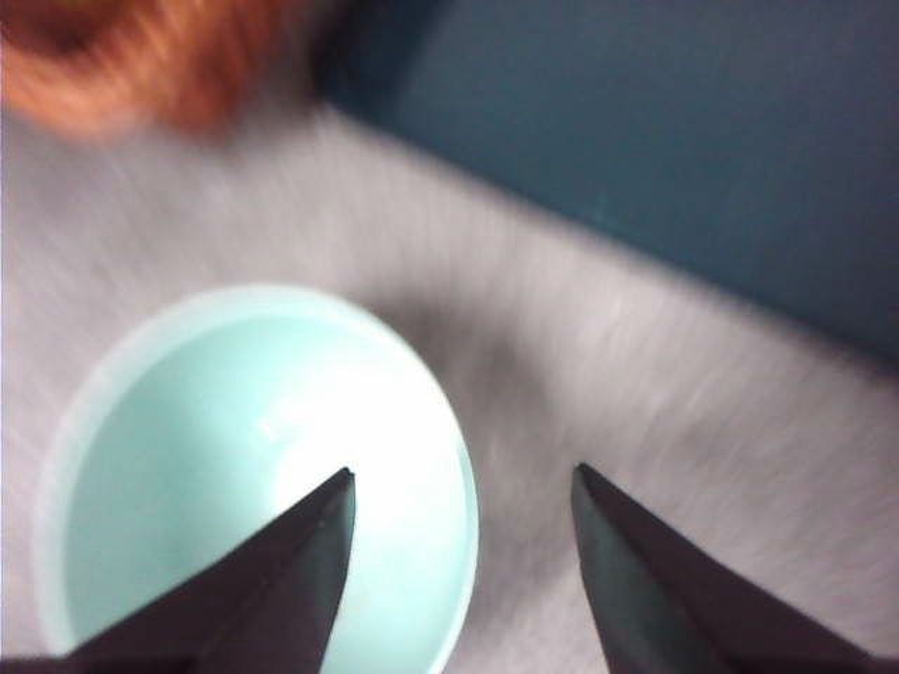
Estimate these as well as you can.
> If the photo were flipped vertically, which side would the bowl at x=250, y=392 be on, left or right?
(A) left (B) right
(A)
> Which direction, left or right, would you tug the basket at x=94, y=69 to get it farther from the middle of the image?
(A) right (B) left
(B)
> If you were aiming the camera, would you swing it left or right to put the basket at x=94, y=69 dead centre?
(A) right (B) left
(B)
